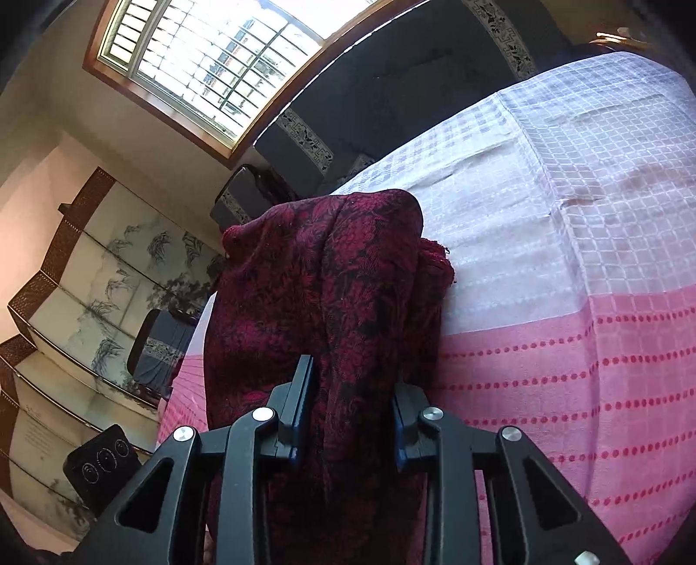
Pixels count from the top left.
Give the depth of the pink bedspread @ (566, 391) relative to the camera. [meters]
0.095m

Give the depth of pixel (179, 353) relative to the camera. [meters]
1.451m

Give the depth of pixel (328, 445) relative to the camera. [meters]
0.092m

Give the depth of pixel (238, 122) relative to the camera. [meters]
1.462m

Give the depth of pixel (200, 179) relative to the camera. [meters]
1.646m

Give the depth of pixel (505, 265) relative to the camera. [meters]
0.160m

